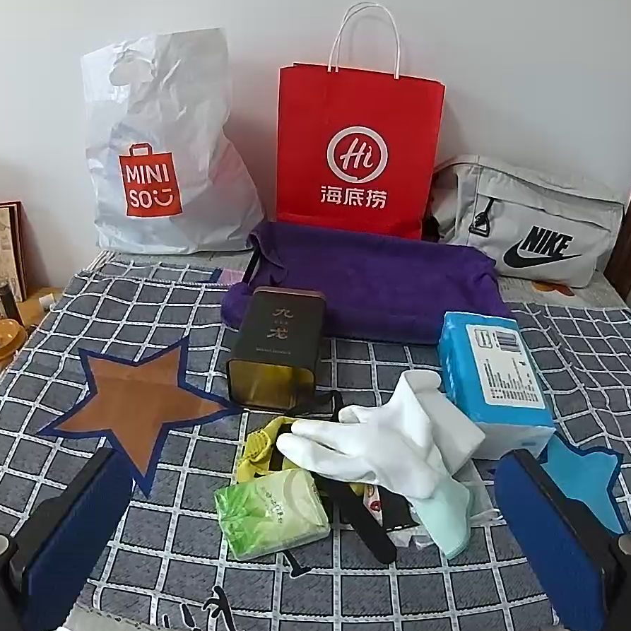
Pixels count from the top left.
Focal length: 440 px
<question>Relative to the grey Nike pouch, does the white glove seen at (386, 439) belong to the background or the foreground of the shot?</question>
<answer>the foreground</answer>
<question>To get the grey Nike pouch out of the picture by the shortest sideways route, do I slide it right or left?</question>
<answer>right</answer>
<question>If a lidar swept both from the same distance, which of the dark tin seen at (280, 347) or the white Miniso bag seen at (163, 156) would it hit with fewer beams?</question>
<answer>the dark tin</answer>
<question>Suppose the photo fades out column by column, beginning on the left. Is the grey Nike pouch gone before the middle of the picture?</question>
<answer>no</answer>
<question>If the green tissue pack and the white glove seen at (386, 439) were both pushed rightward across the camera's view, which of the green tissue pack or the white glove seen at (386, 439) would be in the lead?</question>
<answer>the white glove</answer>
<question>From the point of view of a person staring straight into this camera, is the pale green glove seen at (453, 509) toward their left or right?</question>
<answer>left</answer>
